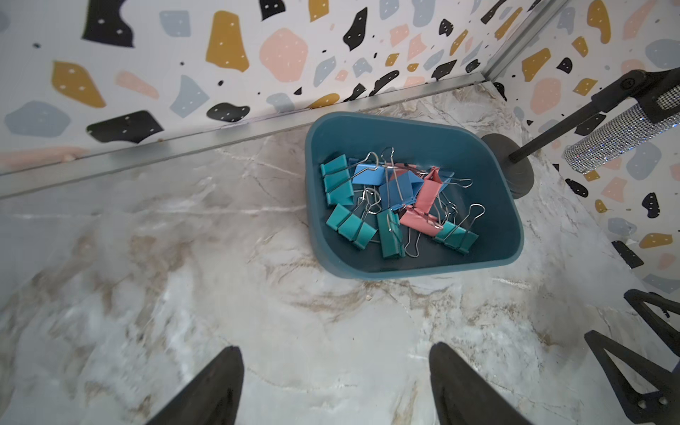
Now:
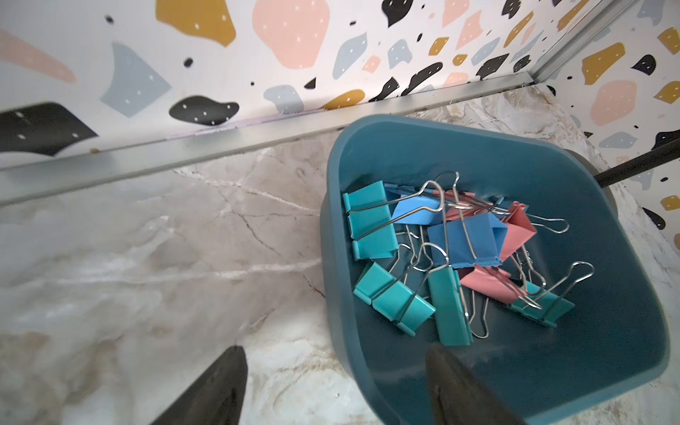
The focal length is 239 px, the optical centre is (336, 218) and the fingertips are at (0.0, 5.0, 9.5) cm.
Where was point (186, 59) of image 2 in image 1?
[219, 81]
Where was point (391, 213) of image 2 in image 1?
[351, 175]
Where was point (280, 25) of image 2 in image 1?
[276, 57]
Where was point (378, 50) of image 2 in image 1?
[345, 66]
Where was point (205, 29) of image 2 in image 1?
[231, 64]
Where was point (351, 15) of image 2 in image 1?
[322, 46]
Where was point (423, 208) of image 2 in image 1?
[365, 170]
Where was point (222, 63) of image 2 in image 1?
[240, 82]
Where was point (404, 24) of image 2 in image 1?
[361, 48]
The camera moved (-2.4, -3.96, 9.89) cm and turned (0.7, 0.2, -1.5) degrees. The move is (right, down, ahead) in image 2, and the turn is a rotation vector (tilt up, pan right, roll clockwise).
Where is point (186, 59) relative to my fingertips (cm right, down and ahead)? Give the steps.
In image 1: (219, 81)
Lens distortion: small
Corrected for the turn = (219, 81) rotated by (-0.7, -0.2, 1.5) degrees = (222, 82)
Disparity in x = 222 - 186 = 36 px
Pixels from centre = 222 - 336 = -114 px
Depth = (focal length * move right - pixels from centre * move ahead) / disparity = (239 * (-2.4) - (-114) * 9.89) / 36 = (-573.6 - (-1127.46)) / 36 = 553.86 / 36 = 15.4 cm
Right of the camera: about -9.7 cm
Down from the camera: about -9.6 cm
Offset = (right, down, depth) - fingertips = (-9.7, -9.6, 15.4) - (0.0, 5.0, 9.5) = (-9.7, -14.6, 5.9) cm
Would the fingertips close on that exact spot? no
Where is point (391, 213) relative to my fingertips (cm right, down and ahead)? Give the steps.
In image 1: (351, 175)
Lens distortion: small
Corrected for the turn = (351, 175) rotated by (-0.7, -0.2, 1.5) degrees = (351, 178)
Disparity in x = 351 - 391 = -40 px
Pixels from centre = 351 - 336 = 15 px
Depth = (focal length * move right - pixels from centre * move ahead) / disparity = (239 * (-2.4) - 15 * 9.89) / (-40) = (-573.6 - 148.35) / (-40) = -721.95 / (-40) = 18.0 cm
Right of the camera = (x - centre x) * depth / focal length = (391 - 336) * 18.0 / 239 = 4.1 cm
Down from the camera = (y - centre y) * depth / focal length = (213 - 218) * 18.0 / 239 = -0.4 cm
Offset = (right, down, depth) - fingertips = (4.1, -0.4, 18.0) - (0.0, 5.0, 9.5) = (4.1, -5.4, 8.5) cm
Would the fingertips close on that exact spot? no
